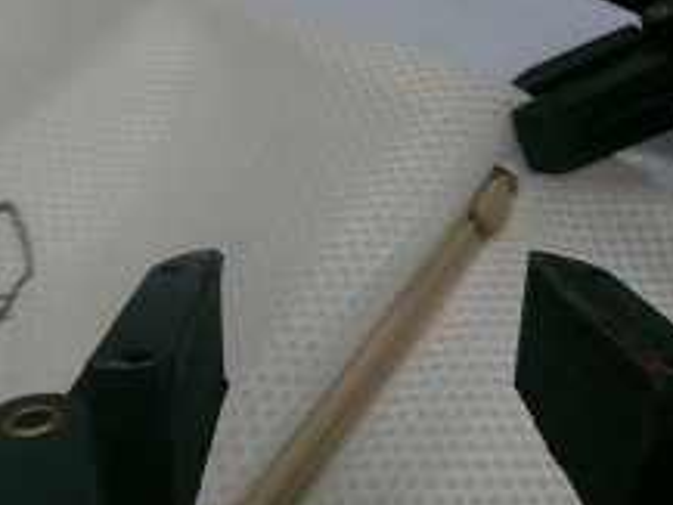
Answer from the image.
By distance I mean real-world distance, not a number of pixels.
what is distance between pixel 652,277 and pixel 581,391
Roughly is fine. Roughly 5 inches
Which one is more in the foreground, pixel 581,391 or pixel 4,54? Pixel 581,391
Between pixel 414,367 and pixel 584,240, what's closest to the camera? Pixel 414,367
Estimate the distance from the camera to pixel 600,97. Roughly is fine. Roughly 8 inches
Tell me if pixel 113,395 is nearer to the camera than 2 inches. Nope
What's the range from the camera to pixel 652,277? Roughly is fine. Roughly 8 inches
